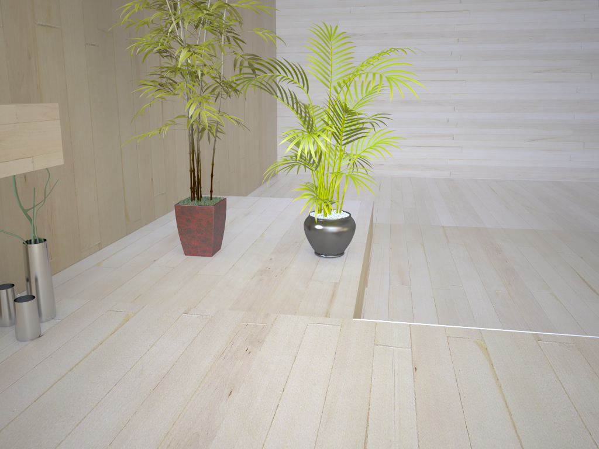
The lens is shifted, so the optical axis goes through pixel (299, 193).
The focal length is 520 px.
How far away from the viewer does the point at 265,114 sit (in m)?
6.09

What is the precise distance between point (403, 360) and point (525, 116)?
17.7 ft

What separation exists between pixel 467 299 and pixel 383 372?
1.35m

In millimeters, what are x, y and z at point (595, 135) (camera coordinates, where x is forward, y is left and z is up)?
(6091, -3478, 677)

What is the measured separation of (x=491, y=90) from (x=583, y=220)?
2345mm

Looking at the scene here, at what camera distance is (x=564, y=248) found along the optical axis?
3.58m

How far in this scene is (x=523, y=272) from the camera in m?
3.11

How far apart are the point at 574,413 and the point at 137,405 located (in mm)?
1127

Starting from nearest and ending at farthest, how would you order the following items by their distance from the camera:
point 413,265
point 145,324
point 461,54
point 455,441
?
point 455,441
point 145,324
point 413,265
point 461,54

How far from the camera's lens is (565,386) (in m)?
1.44

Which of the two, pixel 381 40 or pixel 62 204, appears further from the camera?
pixel 381 40

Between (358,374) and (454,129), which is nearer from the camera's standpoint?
(358,374)

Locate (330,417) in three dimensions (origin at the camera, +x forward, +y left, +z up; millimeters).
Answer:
(1303, -77, -565)

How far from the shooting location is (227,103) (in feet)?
15.4

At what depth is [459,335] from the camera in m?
1.74

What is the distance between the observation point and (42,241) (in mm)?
1843

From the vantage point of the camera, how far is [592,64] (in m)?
5.95

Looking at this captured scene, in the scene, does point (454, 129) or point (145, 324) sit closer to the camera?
point (145, 324)

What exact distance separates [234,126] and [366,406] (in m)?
3.84

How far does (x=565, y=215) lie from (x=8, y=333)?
4.33 m

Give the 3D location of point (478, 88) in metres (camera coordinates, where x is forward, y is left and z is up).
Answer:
(6.22, -2.15, 1.26)

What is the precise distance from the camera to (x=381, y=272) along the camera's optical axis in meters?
3.11

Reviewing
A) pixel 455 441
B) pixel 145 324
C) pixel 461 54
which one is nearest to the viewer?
pixel 455 441
